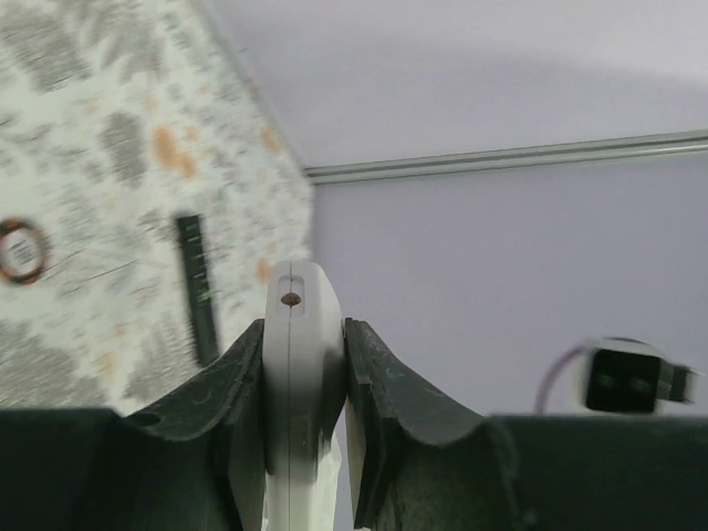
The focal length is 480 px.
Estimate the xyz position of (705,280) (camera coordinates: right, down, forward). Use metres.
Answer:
(0.567, 0.025, 0.804)

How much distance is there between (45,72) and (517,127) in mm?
723

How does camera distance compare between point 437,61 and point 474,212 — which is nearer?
point 437,61

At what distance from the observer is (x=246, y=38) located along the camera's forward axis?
0.600 metres

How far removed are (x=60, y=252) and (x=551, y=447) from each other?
0.336 meters

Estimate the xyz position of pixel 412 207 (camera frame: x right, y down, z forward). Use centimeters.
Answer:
(11.0, -11.2, 93.2)

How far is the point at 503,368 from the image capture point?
828 millimetres

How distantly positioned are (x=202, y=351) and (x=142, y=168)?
7.29 inches

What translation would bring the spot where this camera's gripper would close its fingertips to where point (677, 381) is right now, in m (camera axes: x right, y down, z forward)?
(0.207, 0.050, 0.149)

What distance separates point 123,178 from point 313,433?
12.88 inches

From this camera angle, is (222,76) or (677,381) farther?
(222,76)

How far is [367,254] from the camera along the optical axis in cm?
92.5

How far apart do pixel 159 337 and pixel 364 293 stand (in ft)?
1.755

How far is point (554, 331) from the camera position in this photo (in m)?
0.828

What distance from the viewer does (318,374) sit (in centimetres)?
11.0

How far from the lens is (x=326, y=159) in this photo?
930 millimetres

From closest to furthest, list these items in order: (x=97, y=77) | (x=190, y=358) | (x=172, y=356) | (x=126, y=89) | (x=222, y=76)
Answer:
(x=97, y=77)
(x=126, y=89)
(x=172, y=356)
(x=190, y=358)
(x=222, y=76)

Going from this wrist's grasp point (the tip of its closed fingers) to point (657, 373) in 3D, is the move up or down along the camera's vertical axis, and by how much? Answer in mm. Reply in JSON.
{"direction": "down", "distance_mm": 44}

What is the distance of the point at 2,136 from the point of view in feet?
0.851

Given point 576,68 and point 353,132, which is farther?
point 353,132

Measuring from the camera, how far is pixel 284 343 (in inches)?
4.43

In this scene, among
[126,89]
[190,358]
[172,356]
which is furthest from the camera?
[190,358]

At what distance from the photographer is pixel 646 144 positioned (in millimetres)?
857

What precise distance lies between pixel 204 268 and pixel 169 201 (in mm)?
73

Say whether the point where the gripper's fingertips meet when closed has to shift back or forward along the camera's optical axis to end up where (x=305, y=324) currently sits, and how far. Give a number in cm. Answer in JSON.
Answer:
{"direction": "back", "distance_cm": 3.3}

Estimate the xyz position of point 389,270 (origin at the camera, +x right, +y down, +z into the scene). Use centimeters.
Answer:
(6.6, 1.0, 90.9)

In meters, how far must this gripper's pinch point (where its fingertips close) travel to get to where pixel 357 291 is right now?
0.763
